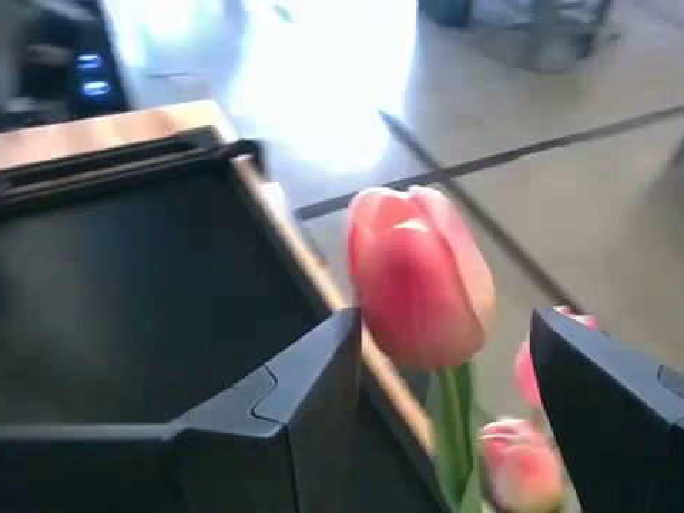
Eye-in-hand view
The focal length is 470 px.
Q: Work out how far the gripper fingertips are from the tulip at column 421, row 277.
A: Roughly 1.8 centimetres
